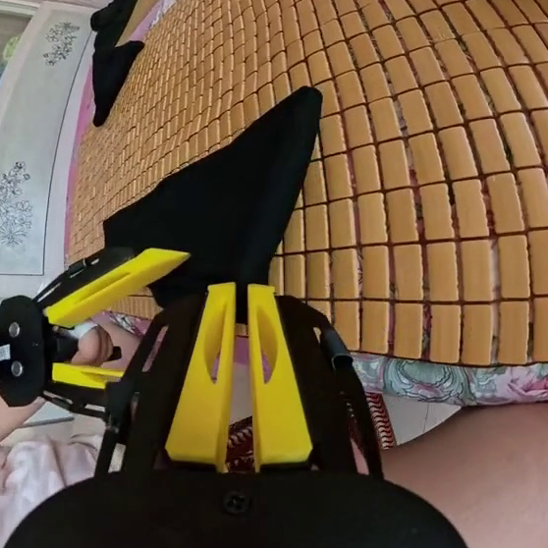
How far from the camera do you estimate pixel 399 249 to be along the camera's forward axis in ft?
0.606

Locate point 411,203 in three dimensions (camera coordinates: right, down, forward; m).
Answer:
(0.097, -0.049, 0.179)

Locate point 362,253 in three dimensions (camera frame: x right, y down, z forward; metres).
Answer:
(0.067, -0.015, 0.202)

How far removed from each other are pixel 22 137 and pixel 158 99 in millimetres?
1085

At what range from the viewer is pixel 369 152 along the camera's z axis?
198 millimetres

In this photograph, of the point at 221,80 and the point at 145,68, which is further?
the point at 145,68

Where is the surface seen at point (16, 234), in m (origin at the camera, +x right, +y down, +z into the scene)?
(-1.155, -0.199, 0.885)

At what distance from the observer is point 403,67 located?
176mm

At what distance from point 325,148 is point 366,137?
0.122 ft

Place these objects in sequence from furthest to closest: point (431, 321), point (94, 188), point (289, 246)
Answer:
1. point (94, 188)
2. point (289, 246)
3. point (431, 321)

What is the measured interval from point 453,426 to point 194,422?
21.3 centimetres

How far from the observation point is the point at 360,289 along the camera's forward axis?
0.667ft

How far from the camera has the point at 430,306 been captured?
0.169m

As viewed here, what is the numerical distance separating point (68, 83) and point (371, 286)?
1.730 meters

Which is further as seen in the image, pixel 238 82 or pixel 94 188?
pixel 94 188

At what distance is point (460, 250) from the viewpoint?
0.518 feet

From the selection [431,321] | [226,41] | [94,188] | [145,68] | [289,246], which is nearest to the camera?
[431,321]

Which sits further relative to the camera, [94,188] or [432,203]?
[94,188]

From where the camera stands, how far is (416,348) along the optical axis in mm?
173

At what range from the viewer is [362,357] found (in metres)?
0.205

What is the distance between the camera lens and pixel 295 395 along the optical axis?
7.1 centimetres

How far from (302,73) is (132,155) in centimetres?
45.5

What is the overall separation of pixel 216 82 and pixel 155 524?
45.8cm
